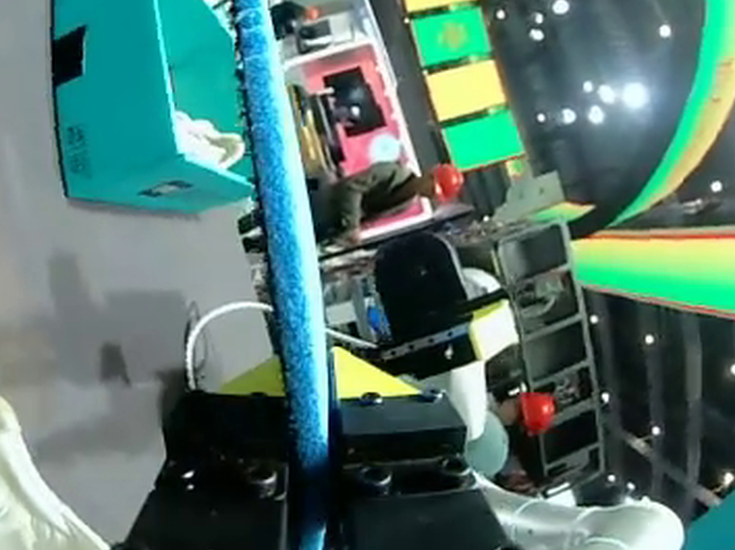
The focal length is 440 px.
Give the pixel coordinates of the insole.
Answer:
(277,194)

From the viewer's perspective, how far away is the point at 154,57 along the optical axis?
0.348 m

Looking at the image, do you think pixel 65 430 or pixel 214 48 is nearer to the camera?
pixel 65 430

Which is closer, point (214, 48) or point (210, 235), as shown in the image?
point (214, 48)

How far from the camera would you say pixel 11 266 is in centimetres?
27.2

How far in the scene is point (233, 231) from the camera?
93.1 centimetres

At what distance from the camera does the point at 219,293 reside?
2.489 ft

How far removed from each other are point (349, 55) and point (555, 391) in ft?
18.862

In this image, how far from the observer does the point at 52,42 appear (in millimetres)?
343

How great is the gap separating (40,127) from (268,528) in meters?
0.443

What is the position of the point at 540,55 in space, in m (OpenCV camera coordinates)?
(2.990, -3.526, 6.271)

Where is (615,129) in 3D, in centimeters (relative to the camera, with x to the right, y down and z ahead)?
(355.7, -186.9, 525.7)

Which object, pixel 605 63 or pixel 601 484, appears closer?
pixel 605 63

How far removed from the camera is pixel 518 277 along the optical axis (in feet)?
7.754

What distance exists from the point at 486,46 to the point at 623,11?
109.08 inches

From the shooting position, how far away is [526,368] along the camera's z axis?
241.0cm

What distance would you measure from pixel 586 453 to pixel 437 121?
5.656 meters

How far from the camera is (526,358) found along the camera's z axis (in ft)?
7.888
